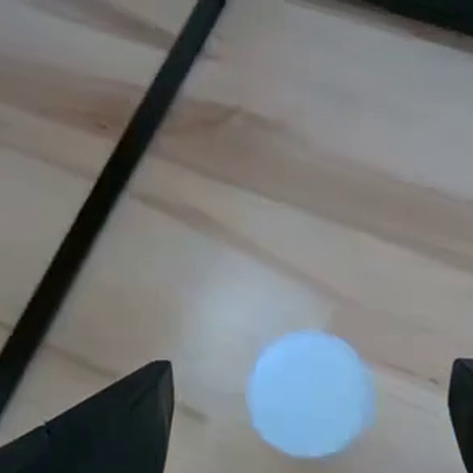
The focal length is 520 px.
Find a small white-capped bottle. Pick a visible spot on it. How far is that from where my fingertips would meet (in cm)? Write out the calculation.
Where the fingertips would meet: at (312, 383), depth ~ 10.9 cm
Small white-capped bottle: at (309, 393), depth ~ 10.7 cm
Ahead = object depth - fingertip depth = 10.7 - 10.9 = -0.2 cm
Right of the fingertips ~ -0.1 cm
Down from the fingertips ~ 0.2 cm
Straight-line distance = sqrt(ahead**2 + right**2 + down**2) = sqrt((-0.2)**2 + (-0.1)**2 + 0.2**2) = 0.3 cm
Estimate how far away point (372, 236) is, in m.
0.182
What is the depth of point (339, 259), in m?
0.180
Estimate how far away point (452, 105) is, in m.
0.195
